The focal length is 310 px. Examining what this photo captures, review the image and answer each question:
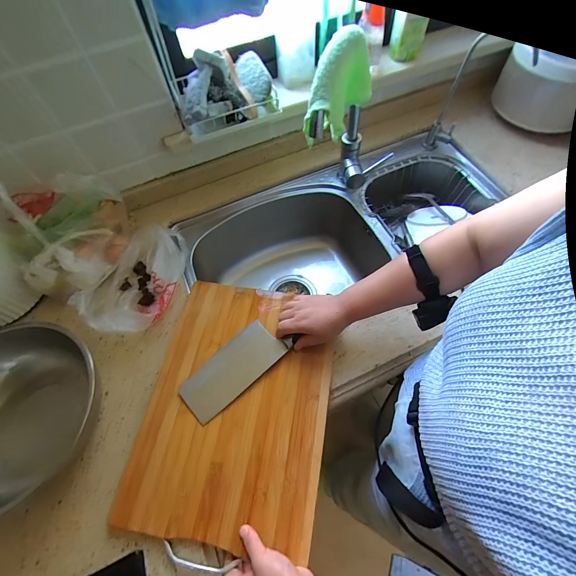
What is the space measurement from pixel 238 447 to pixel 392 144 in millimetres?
779

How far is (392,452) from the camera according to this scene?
0.452 metres

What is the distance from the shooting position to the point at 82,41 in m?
0.478

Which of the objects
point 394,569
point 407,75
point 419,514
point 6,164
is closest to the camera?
point 394,569

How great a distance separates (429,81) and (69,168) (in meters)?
0.869

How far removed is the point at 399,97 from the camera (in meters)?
0.793

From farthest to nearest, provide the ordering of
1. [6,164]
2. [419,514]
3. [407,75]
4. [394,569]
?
1. [407,75]
2. [6,164]
3. [419,514]
4. [394,569]

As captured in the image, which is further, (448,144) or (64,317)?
(448,144)

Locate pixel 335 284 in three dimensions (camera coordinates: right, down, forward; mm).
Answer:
(136, -9, 875)

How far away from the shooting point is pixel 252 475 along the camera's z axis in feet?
1.464

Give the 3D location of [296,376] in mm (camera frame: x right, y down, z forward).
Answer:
(14, 145, 504)

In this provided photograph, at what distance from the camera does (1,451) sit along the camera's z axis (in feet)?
1.670

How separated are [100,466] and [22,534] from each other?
128mm

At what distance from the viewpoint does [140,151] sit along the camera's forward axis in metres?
0.651

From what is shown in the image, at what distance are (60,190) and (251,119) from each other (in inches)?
15.39

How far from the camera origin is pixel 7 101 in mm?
491

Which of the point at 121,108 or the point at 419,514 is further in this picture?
the point at 121,108

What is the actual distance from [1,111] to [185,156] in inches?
11.83

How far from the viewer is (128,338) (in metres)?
0.574

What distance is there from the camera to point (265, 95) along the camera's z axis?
623 millimetres

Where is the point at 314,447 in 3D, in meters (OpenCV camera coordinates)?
(0.040, 0.236, 0.453)

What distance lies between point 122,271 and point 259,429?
40.6 centimetres
